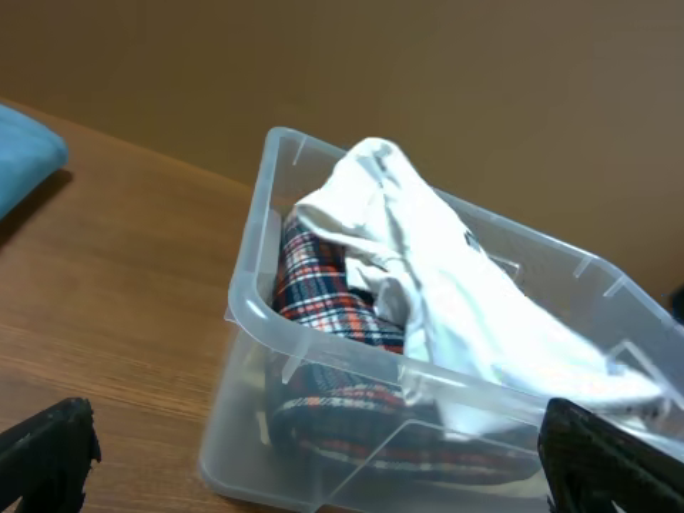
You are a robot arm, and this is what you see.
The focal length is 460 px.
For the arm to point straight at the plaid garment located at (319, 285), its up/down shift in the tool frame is 3.0 in down.
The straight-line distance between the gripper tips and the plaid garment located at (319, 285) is 8.1 in.
